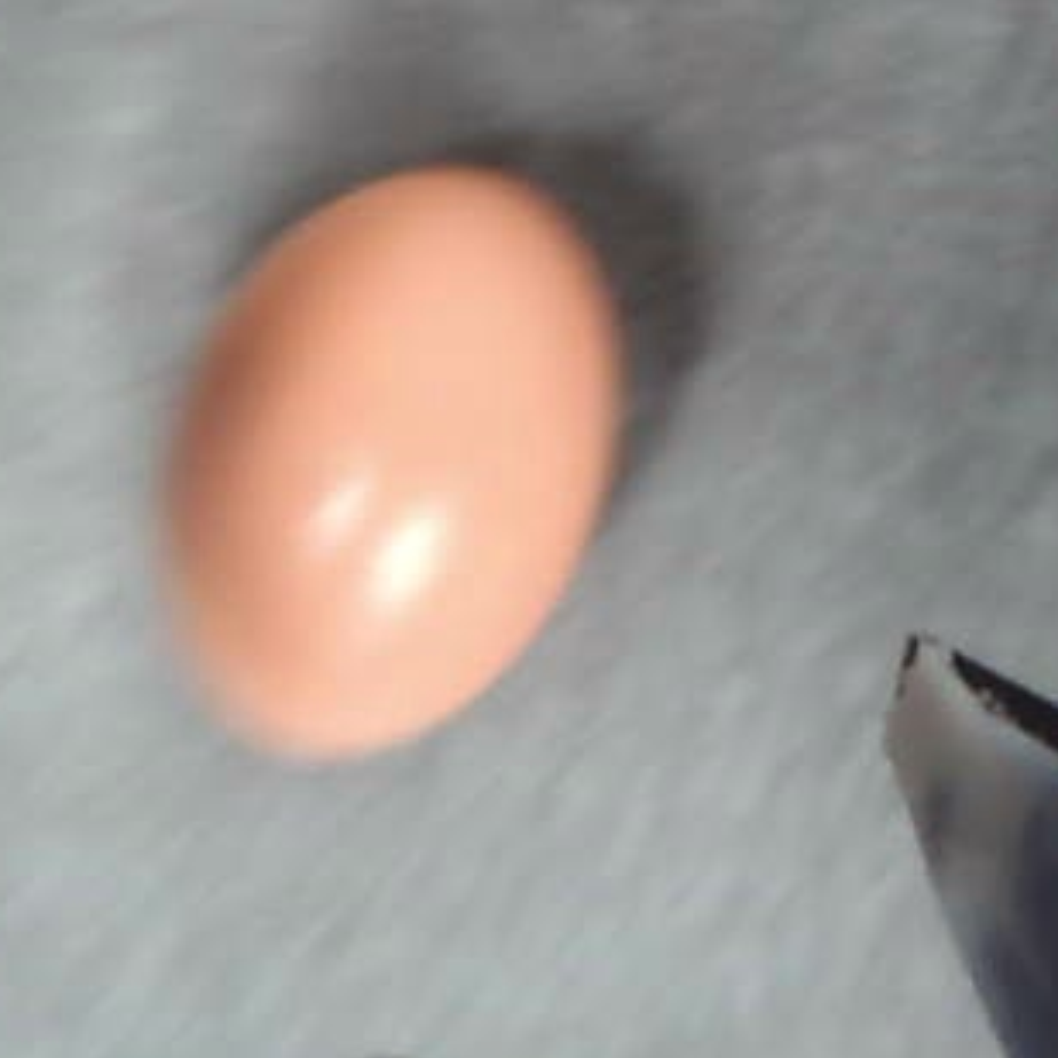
The actual length of the orange egg is close to 61 millimetres.
To fit around the orange egg, the fingers should spread 41 millimetres.
